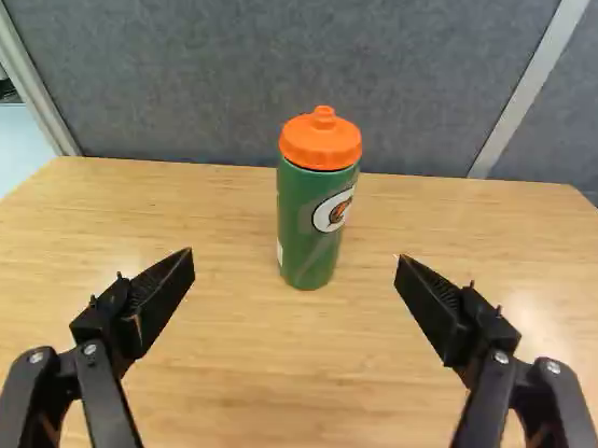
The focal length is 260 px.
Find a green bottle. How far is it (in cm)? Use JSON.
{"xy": [309, 222], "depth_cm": 23.4}
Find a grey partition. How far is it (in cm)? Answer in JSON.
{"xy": [197, 49], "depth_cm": 40.3}
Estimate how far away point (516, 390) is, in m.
0.10
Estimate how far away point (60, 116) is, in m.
0.48
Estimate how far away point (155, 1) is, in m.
0.36
